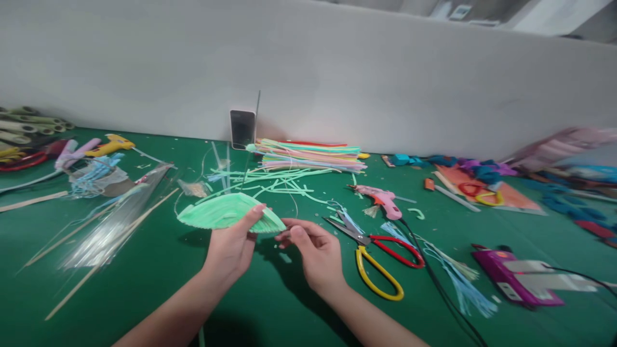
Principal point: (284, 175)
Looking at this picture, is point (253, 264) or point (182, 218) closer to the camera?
point (182, 218)

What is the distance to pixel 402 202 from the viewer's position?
41.0cm

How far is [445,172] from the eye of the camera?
54.4cm

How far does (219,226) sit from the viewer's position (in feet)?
0.715

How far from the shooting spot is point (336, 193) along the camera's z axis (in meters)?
0.412

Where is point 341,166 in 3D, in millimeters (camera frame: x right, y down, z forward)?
(169, -35, 456)

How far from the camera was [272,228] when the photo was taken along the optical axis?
215 millimetres

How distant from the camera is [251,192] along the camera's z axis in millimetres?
383

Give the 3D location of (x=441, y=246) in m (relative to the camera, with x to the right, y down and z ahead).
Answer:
(0.339, 0.201, 0.331)

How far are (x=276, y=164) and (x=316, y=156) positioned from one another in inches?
4.91

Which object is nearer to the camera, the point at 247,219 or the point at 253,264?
the point at 247,219

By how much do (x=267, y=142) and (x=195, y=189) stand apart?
246 mm

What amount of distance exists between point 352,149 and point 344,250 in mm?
347

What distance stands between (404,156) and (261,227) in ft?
1.895

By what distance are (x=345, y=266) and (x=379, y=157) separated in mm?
489

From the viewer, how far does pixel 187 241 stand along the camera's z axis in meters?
0.285

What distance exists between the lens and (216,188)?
0.384 m

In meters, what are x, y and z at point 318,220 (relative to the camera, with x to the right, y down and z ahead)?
(0.075, 0.132, 0.342)

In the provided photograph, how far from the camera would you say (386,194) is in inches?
15.71

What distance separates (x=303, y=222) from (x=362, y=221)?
0.196 m
